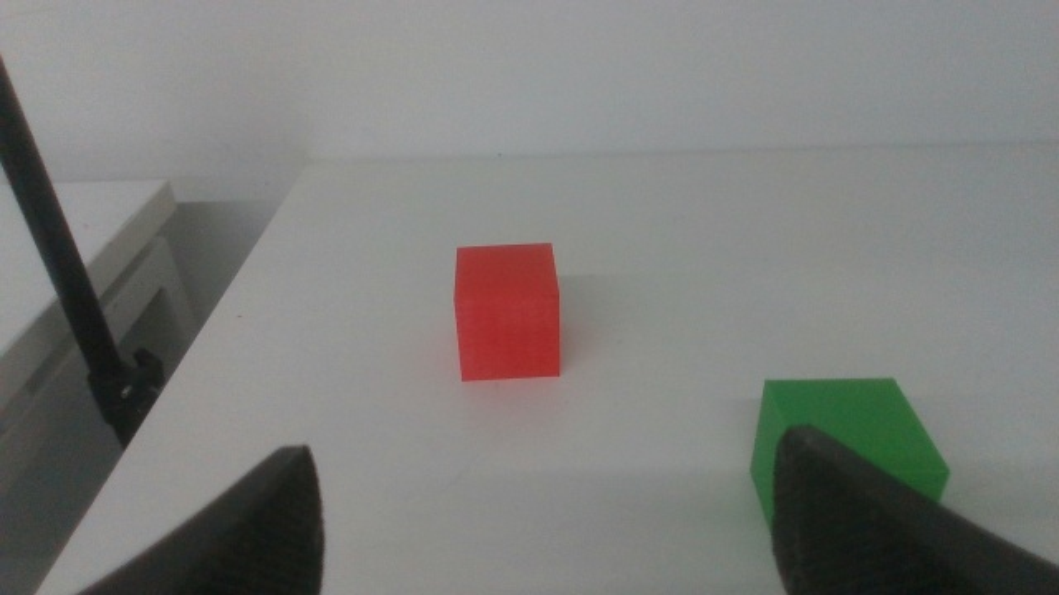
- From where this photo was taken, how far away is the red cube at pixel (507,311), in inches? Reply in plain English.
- The red cube at pixel (507,311) is at a depth of 14.0 inches.
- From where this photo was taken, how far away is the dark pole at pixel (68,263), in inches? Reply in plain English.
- The dark pole at pixel (68,263) is at a depth of 17.1 inches.
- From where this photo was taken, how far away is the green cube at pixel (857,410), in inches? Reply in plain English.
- The green cube at pixel (857,410) is at a depth of 11.4 inches.
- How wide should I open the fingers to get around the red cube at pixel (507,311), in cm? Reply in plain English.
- The breadth of the red cube at pixel (507,311) is about 5.0 centimeters.
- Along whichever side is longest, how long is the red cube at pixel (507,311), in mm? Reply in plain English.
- The longest side of the red cube at pixel (507,311) is approximately 71 millimeters.
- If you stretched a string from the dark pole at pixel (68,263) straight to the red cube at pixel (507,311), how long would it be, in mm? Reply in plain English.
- Straight-line distance, the dark pole at pixel (68,263) to the red cube at pixel (507,311): 267 millimeters.
